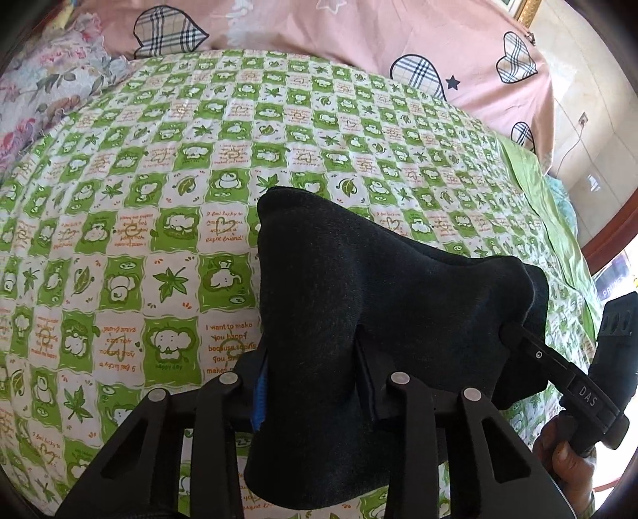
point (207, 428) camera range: 5.3 centimeters.
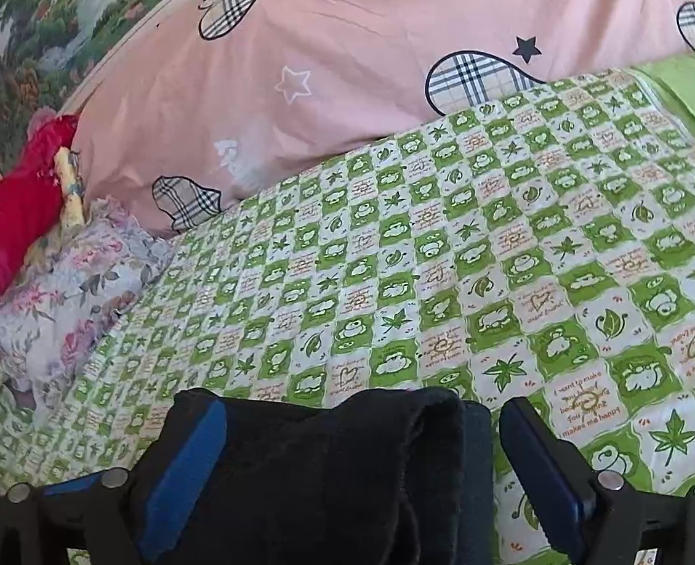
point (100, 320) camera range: 60.1 centimeters.
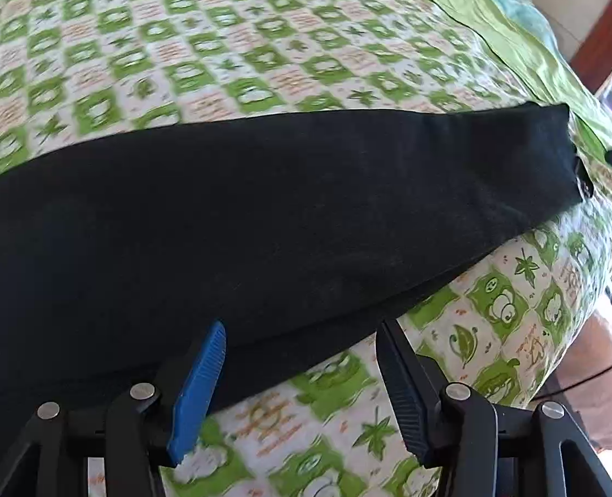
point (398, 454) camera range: 15.9 centimeters.
